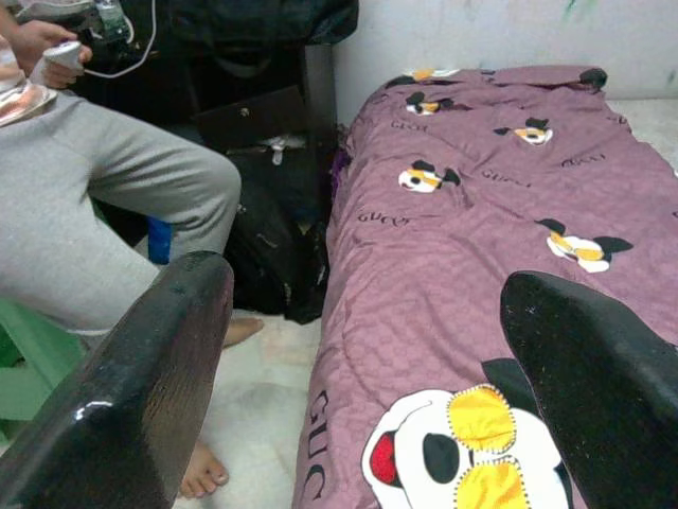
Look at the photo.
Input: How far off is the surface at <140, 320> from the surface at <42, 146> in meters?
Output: 0.769 metres
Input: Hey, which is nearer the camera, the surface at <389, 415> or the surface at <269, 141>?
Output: The surface at <389, 415>
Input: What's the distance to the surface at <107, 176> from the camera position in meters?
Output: 0.778 metres
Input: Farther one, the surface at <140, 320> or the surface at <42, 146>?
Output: The surface at <42, 146>
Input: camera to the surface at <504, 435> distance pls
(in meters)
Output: 0.429 metres
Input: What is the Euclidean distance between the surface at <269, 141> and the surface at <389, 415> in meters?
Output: 0.867 metres
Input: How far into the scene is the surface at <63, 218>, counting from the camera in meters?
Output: 0.604 metres
